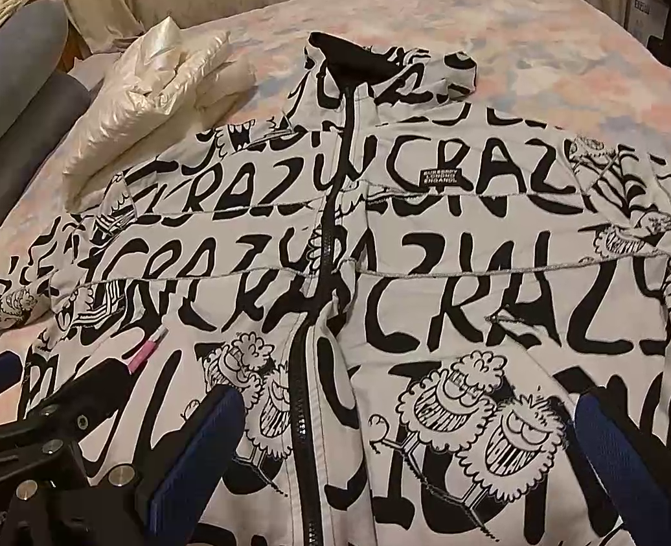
(1) From where this photo was taken, how far away is the spot at pixel (105,323)? In centimetres, please.
Solution: 38.9cm
(2) Given the spot at pixel (348,403) and the spot at pixel (274,164), return the one closer to the camera.
Solution: the spot at pixel (348,403)
(3) quick q: the spot at pixel (324,156) farther from cam than the spot at pixel (493,467)?
Solution: yes
(4) the camera and the spot at pixel (190,351) less than 63cm apart?
Solution: yes
(5) What's the depth of the spot at pixel (361,145) in this frame? In centimetres, please.
Solution: 48.5cm
(6) What is the Euclidean distance between the spot at pixel (493,467) and the spot at pixel (190,351)? In centimetres, please.
Solution: 25.3cm
